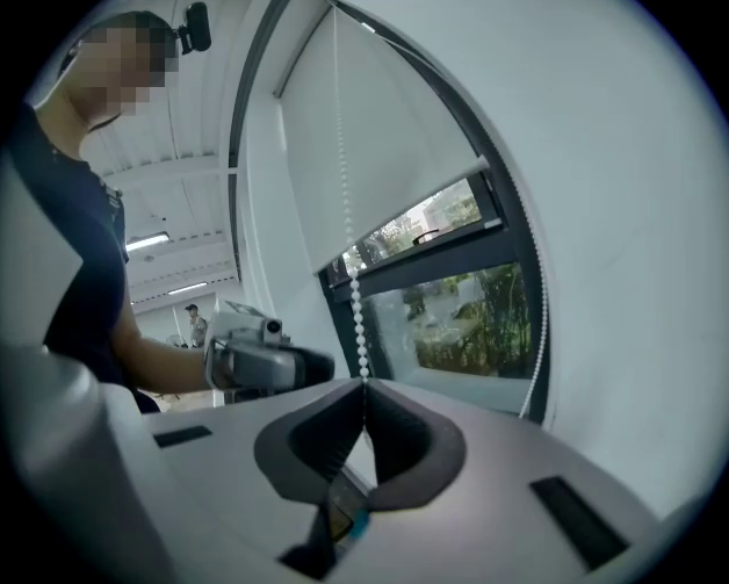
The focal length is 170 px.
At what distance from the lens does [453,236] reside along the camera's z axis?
34.9 centimetres

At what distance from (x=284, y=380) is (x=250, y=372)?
3.6 centimetres

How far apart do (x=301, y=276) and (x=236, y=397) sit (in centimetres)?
64.5

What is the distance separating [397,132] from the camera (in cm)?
34.6

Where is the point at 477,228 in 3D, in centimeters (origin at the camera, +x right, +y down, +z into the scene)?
(22.5, -12.8, 30.1)

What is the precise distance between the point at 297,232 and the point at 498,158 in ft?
2.559

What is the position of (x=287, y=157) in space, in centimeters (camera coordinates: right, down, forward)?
(-42.3, -73.1, 77.2)

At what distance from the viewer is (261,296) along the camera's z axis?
4.526ft

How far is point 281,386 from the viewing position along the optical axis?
118 millimetres

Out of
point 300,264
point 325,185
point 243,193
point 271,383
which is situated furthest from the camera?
point 243,193

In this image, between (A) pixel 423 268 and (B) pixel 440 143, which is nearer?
(B) pixel 440 143

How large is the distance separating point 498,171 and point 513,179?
0.029 m

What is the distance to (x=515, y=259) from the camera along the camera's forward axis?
26.6cm

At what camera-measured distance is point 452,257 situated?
0.369m

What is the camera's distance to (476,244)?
31.9 centimetres

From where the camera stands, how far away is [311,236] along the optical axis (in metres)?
0.752

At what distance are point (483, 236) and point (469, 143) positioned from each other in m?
0.185

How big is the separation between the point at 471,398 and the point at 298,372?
0.815 meters

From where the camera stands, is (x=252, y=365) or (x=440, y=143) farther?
(x=440, y=143)

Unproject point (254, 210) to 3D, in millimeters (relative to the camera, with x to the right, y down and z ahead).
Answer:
(-484, -357, 661)

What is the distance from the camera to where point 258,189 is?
676 millimetres

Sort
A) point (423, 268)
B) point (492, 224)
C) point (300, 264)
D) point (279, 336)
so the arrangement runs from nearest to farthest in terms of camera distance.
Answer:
point (279, 336), point (492, 224), point (423, 268), point (300, 264)

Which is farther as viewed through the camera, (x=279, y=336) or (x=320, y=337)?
(x=320, y=337)
